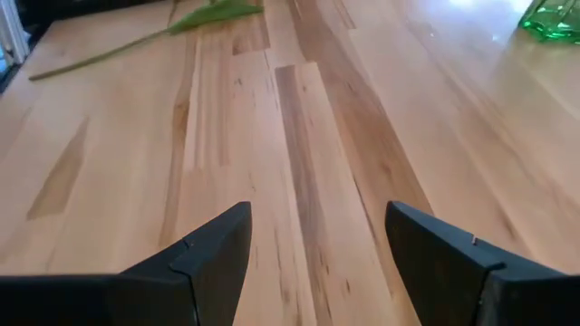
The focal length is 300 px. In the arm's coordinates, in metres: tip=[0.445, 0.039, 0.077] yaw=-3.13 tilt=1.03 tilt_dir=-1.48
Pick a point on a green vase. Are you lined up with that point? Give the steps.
Green vase: at (550, 19)
Where the gripper would land if it went straight down: (332, 281)
Offset right in the picture ≈ 0.227 m
Offset up in the picture ≈ 0.229 m
Picture right, in the arm's axes = (cos(yaw), sin(yaw)) = (cos(-3.13), sin(-3.13)) = (-1.000, -0.012)
Picture up, in the arm's axes = (-sin(yaw), cos(yaw)) = (0.012, -1.000)
Move = offset right × picture right + offset up × picture up = 0.227 × (-1.000, -0.012) + 0.229 × (0.012, -1.000) = (-0.224, -0.232) m
New position = tip + move = (0.445, 0.039) + (-0.224, -0.232) = (0.221, -0.193) m
Length of the move = √((-0.224)² + (-0.232)²) = 0.322 m
Lined up (within 0.02 m)? 0.322 ≥ 0.02, so no
